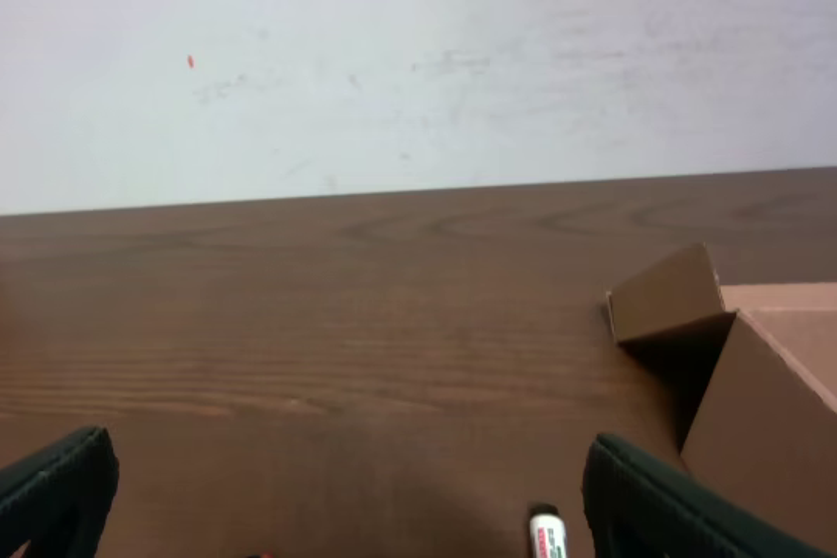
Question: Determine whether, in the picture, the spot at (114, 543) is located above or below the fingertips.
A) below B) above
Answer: A

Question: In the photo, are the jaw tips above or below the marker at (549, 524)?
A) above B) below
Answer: A

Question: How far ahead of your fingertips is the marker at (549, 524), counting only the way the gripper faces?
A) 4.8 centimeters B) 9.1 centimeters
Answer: B

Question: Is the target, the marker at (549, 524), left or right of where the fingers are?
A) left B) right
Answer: B

